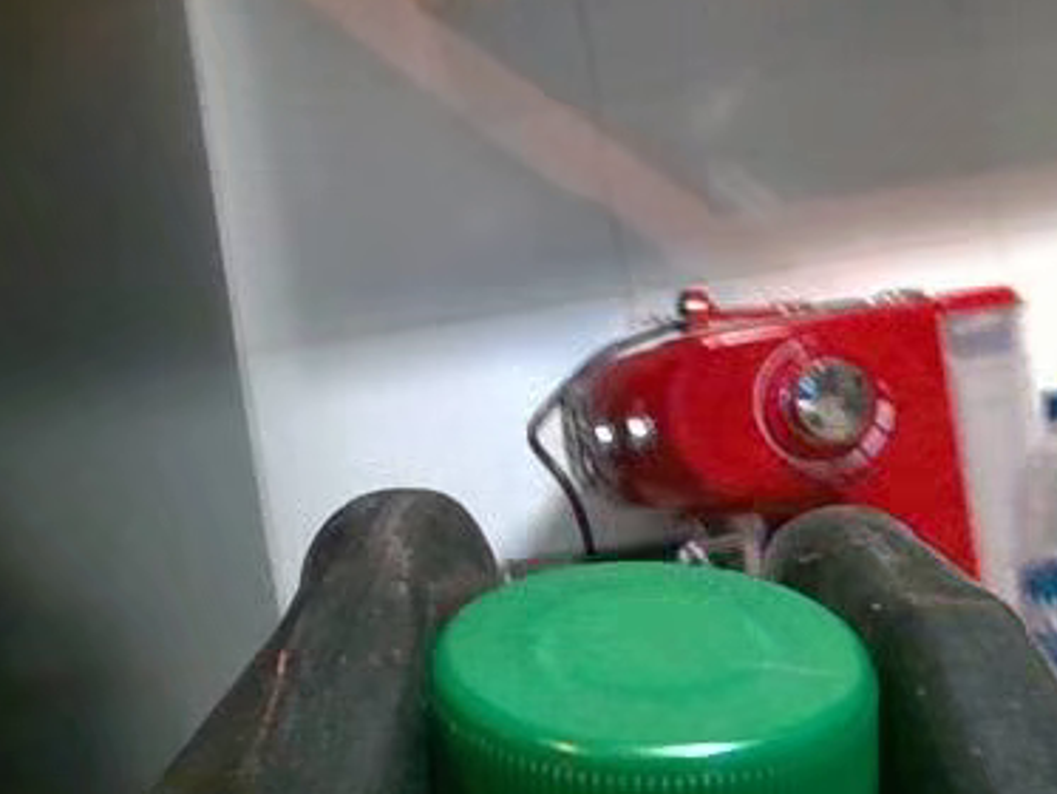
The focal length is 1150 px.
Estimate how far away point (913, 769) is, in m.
0.07
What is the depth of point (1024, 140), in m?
0.88
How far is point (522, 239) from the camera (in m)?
0.87
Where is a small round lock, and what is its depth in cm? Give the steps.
Pixel: (831, 395)
Edge pixels: (831, 358), (831, 446)
Apparent span = 446 - 358 = 88 px
Actual span ≈ 4.8 cm
Depth = focal length × actual span / apparent span = 1150 × 4.8 / 88 = 62.7 cm
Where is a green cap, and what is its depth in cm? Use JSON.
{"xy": [656, 733], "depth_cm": 6.3}
